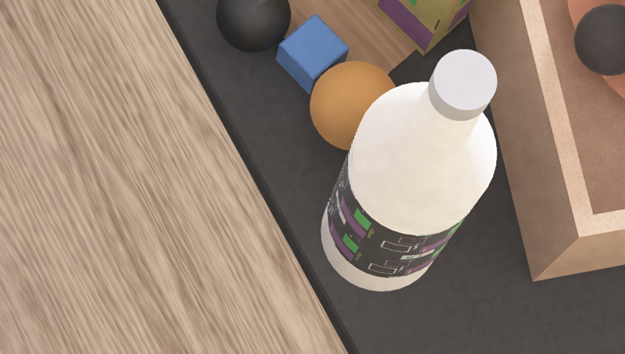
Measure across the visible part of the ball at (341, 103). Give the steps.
True size ≈ 5.3 cm
Endpoints: (320, 133), (371, 64)
Size in the image = √((371 − 320)² + (133 − 64)²) = 86 px
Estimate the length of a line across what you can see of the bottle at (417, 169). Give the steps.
True size ≈ 7.4 cm
Endpoints: (358, 127), (471, 208)
Size in the image = √((471 − 358)² + (208 − 127)²) = 139 px
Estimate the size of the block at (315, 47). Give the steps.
True size ≈ 4.1 cm
Endpoints: (289, 74), (333, 31)
Size in the image = √((333 − 289)² + (74 − 31)²) = 62 px
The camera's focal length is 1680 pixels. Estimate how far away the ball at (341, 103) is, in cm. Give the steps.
Distance = focal length × true size ÷ size in the image = 1680 × 5.3 ÷ 86 = 103.5 cm
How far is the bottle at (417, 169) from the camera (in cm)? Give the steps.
Distance = focal length × true size ÷ size in the image = 1680 × 7.4 ÷ 139 = 89.4 cm
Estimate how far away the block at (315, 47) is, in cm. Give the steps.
Distance = focal length × true size ÷ size in the image = 1680 × 4.1 ÷ 62 = 111.1 cm
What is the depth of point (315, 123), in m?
1.056
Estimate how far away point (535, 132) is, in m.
1.008
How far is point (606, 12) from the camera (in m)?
1.053
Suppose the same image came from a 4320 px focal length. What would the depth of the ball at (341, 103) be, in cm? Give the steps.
Distance = focal length × true size ÷ size in the image = 4320 × 5.3 ÷ 86 = 266.2 cm
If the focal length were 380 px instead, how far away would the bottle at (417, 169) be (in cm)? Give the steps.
Distance = focal length × true size ÷ size in the image = 380 × 7.4 ÷ 139 = 20.2 cm
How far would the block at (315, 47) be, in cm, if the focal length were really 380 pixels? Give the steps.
Distance = focal length × true size ÷ size in the image = 380 × 4.1 ÷ 62 = 25.1 cm
